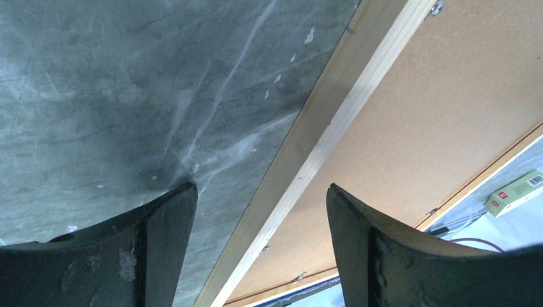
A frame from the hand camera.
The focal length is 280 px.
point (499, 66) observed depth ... 0.18 meters
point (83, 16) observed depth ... 0.08 meters
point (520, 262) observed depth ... 0.04 meters
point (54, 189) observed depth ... 0.11 meters
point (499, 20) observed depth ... 0.14 meters
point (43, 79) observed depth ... 0.08 meters
